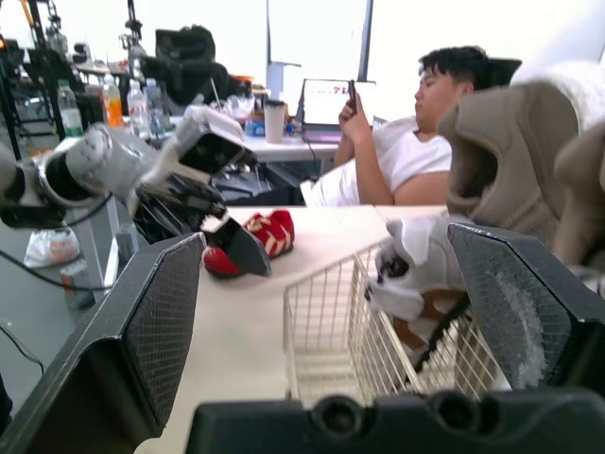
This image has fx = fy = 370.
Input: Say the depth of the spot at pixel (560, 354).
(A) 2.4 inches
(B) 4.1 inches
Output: A
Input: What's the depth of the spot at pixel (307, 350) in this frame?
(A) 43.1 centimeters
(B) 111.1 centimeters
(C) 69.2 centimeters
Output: A
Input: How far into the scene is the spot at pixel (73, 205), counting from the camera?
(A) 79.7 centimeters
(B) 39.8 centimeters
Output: B
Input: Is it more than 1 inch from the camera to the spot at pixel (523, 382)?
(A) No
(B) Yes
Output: B
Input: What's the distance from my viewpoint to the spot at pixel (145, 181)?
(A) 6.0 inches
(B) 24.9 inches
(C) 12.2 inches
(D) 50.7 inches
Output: C
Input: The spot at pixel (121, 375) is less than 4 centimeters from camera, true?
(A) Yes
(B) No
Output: B
